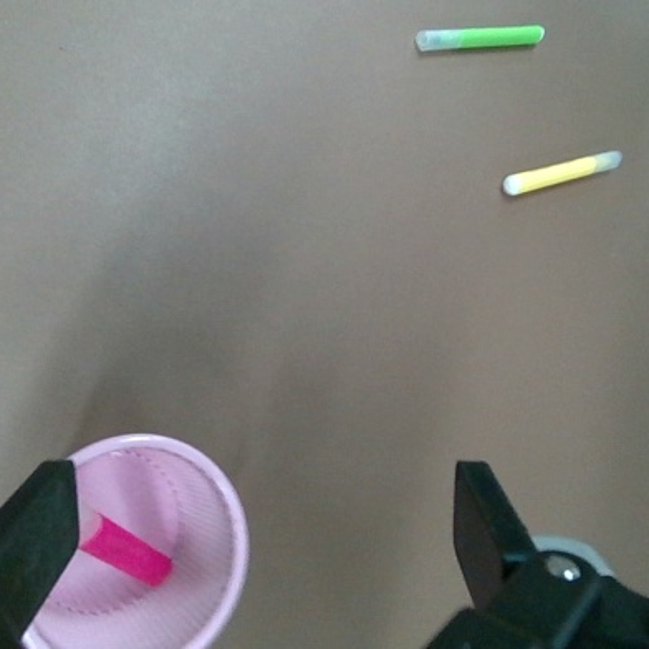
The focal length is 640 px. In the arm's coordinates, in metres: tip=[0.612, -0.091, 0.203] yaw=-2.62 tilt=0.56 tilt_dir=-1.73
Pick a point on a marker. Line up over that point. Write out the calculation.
Marker: pixel (126, 552)
Spot straight below the gripper: (153, 495)
Error right in the image ≈ -0.018 m
Error up in the image ≈ -0.022 m
Image right, in the arm's axes = (cos(yaw), sin(yaw)) = (cos(-2.62), sin(-2.62)) = (-0.867, -0.498)
Image up, in the arm's axes = (-sin(yaw), cos(yaw)) = (0.498, -0.867)
Move = error right * image right + error up * image up = -0.018 * (-0.867, -0.498) + (-0.022) * (0.498, -0.867) = (0.005, 0.028) m
Goal = tip + move = (0.612, -0.091) + (0.005, 0.028) = (0.617, -0.063) m
Distance to move = sqrt(0.005^2 + 0.028^2) = 0.028 m
Lined up already (within 0.02 m)? 0.028 >= 0.02, so no
